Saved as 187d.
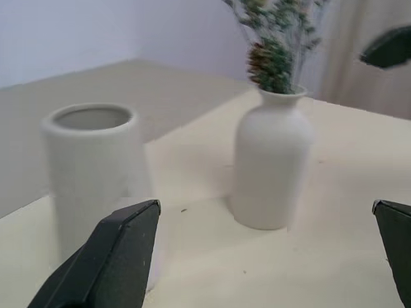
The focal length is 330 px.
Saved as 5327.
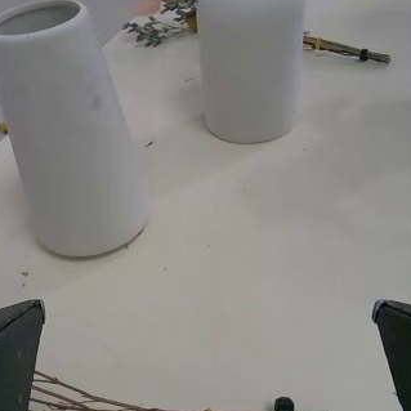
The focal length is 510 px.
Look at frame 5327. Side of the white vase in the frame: left.
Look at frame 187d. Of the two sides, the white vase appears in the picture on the right.
